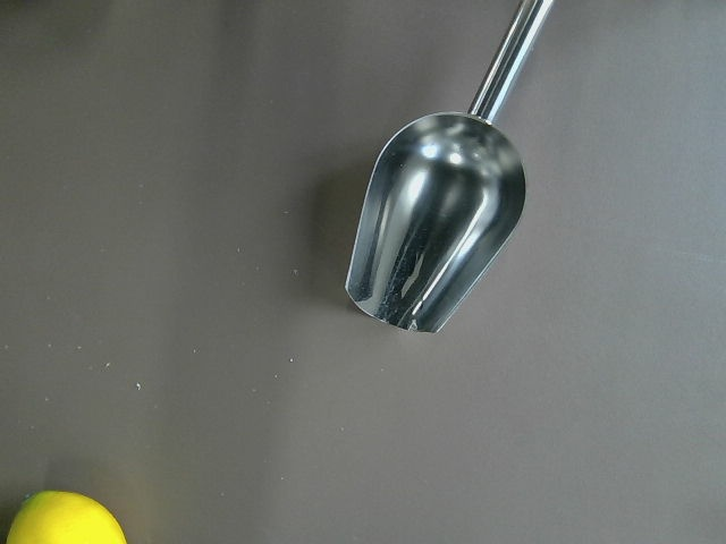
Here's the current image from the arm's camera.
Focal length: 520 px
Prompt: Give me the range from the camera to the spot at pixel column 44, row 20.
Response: 0.372 metres

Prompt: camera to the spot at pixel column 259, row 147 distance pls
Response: 0.371 metres

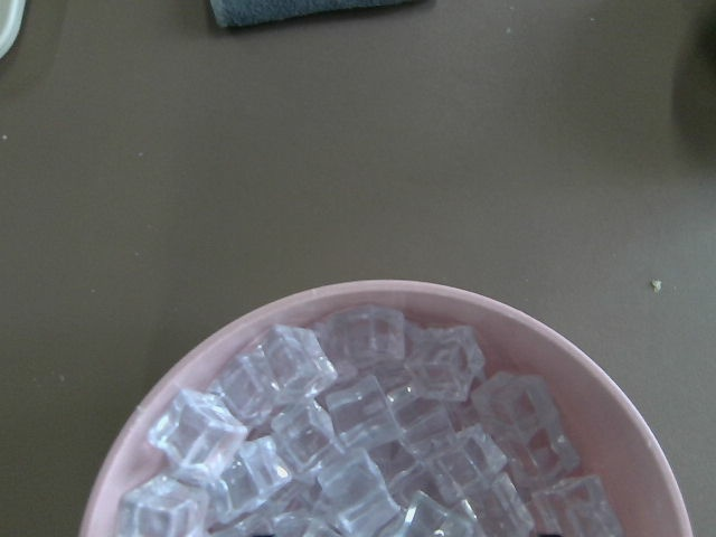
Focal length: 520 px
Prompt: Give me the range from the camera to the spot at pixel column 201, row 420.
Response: 0.180 metres

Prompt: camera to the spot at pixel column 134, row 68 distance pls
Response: 0.282 metres

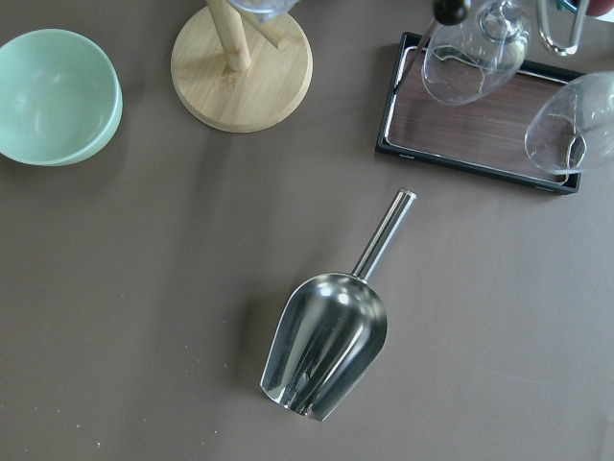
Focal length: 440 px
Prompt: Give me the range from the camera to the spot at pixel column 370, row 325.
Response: 0.419 metres

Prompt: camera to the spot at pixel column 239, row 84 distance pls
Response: 0.467 metres

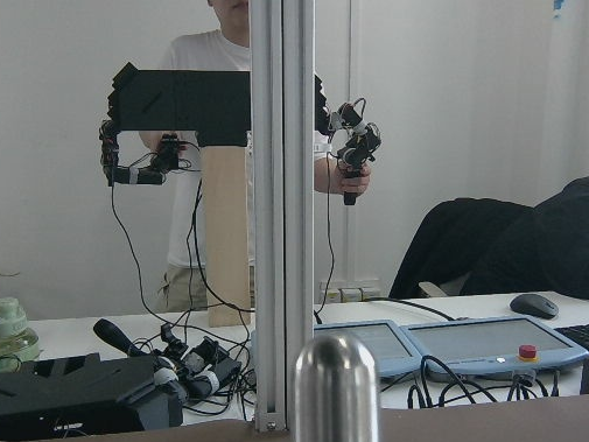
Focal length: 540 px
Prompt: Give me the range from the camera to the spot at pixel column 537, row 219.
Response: 1.582 metres

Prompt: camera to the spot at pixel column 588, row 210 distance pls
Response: 1.475 metres

